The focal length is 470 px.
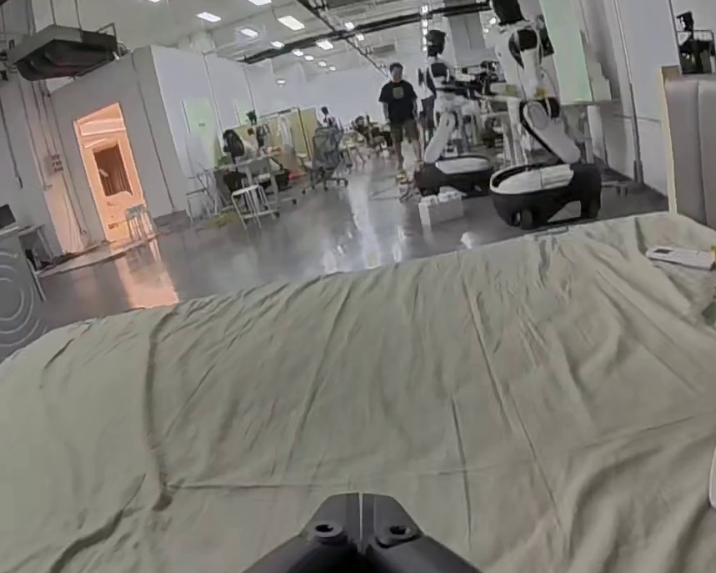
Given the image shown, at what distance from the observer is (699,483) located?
0.343 meters

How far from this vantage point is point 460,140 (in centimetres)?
423.2

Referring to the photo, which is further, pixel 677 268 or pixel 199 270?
pixel 199 270

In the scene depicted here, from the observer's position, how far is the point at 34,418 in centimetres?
76.7

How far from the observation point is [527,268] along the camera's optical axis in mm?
950

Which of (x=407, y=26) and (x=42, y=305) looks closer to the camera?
(x=42, y=305)

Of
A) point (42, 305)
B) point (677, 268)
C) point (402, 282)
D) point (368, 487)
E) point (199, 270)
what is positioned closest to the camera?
point (368, 487)

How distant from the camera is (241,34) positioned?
726.1cm

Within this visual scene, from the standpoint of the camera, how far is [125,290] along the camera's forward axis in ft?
13.712

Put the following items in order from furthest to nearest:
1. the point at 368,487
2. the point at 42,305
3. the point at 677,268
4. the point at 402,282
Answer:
1. the point at 42,305
2. the point at 402,282
3. the point at 677,268
4. the point at 368,487

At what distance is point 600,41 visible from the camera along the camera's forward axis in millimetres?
3261

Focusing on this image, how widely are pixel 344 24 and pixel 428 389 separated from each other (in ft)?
26.133

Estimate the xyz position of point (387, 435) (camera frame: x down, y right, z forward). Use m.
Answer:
(0.178, 0.035, 0.546)

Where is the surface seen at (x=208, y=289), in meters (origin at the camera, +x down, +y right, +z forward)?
(0.016, -1.142, 3.509)

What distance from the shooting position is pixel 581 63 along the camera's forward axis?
322.3cm

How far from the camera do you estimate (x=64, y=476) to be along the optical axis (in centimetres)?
56.9

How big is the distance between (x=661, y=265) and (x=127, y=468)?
965 mm

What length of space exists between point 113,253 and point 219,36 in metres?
4.138

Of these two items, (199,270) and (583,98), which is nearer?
(583,98)

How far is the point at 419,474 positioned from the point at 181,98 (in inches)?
309.12

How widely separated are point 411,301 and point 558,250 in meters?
0.367

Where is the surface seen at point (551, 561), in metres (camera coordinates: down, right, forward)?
(0.227, 0.160, 0.328)

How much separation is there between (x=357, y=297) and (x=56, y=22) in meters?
7.910
